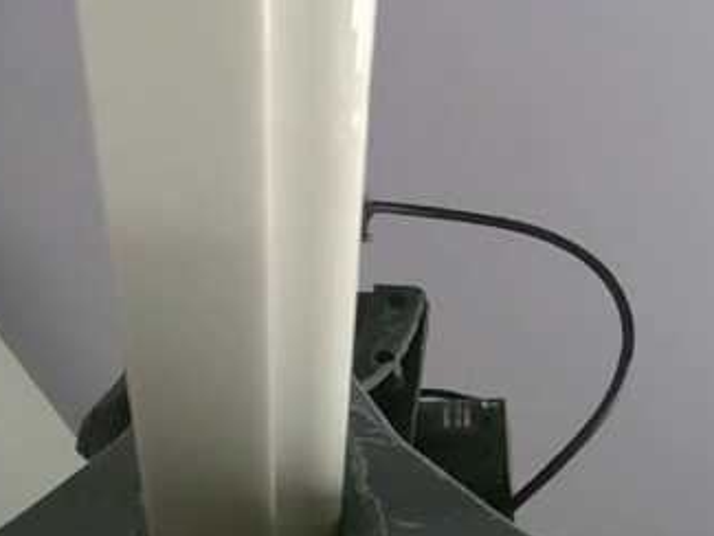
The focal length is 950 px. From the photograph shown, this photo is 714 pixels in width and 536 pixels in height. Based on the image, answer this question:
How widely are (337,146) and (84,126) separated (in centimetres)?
83.2

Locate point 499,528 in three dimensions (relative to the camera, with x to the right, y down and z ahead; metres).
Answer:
(0.012, 0.022, 0.083)

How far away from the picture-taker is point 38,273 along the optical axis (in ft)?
2.874

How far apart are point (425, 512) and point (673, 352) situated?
742 mm

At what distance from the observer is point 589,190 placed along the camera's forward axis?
0.777m

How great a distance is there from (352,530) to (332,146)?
3.8 centimetres

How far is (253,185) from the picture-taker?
58 mm

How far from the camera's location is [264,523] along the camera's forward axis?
75 mm

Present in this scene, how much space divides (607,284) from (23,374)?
1.662 ft

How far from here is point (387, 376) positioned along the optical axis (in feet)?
1.203

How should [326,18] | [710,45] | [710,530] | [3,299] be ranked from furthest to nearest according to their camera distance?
[3,299] > [710,530] > [710,45] > [326,18]

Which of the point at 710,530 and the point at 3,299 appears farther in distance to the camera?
the point at 3,299

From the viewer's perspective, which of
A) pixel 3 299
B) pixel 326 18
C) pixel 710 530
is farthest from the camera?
pixel 3 299

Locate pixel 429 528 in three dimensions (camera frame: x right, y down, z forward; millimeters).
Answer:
(6, 22, 82)

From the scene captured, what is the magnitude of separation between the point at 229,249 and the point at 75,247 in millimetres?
845

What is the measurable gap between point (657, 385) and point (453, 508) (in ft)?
2.445

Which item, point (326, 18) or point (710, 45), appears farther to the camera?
point (710, 45)

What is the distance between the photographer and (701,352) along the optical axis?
2.564 ft

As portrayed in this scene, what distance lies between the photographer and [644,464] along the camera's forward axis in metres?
0.803

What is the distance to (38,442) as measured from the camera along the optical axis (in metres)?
0.781

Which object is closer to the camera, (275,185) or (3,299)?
(275,185)

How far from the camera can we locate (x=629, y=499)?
0.810 metres

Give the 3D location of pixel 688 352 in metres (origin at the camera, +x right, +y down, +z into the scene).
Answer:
(0.263, 0.068, 0.783)
